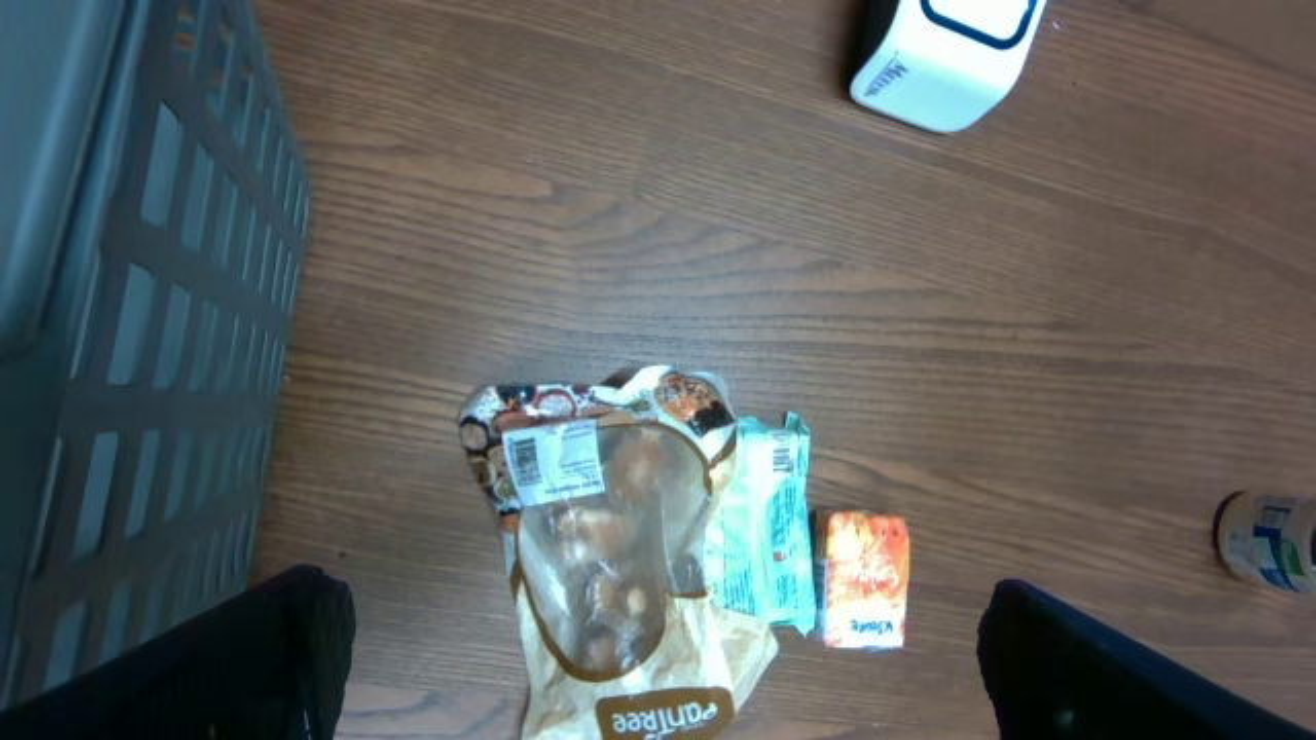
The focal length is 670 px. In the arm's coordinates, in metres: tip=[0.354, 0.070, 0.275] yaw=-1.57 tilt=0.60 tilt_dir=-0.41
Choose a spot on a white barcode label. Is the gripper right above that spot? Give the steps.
White barcode label: at (556, 469)
Going straight down, the gripper lands at: (529, 482)
Gap right in the image ~ 0.013 m
Gap up in the image ~ 0.006 m
Image right, in the arm's axes = (cos(yaw), sin(yaw)) = (cos(-1.57), sin(-1.57)) = (0.001, -1.000)
Image up, in the arm's axes = (-sin(yaw), cos(yaw)) = (1.000, 0.001)
Move = gap right * image right + gap up * image up = 0.013 * (0.001, -1.000) + 0.006 * (1.000, 0.001) = (0.006, -0.013) m
Target = tip + move = (0.354, 0.070) + (0.006, -0.013) = (0.360, 0.057) m
Length of the move = sqrt(0.006**2 + (-0.013)**2) = 0.014 m
Lined up (within 0.02 m)? 0.014 < 0.02, so yes
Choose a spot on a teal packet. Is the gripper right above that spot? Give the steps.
Teal packet: at (755, 541)
Going straight down, the gripper lands at: (529, 482)
Gap right in the image ~ 0.125 m
Gap up in the image ~ -0.035 m
Image right, in the arm's axes = (cos(yaw), sin(yaw)) = (cos(-1.57), sin(-1.57)) = (0.001, -1.000)
Image up, in the arm's axes = (-sin(yaw), cos(yaw)) = (1.000, 0.001)
Move = gap right * image right + gap up * image up = 0.125 * (0.001, -1.000) + (-0.035) * (1.000, 0.001) = (-0.035, -0.125) m
Target = tip + move = (0.354, 0.070) + (-0.035, -0.125) = (0.319, -0.055) m
Length of the move = sqrt((-0.035)**2 + (-0.125)**2) = 0.130 m
Lined up (within 0.02 m)? 0.130 >= 0.02, so no
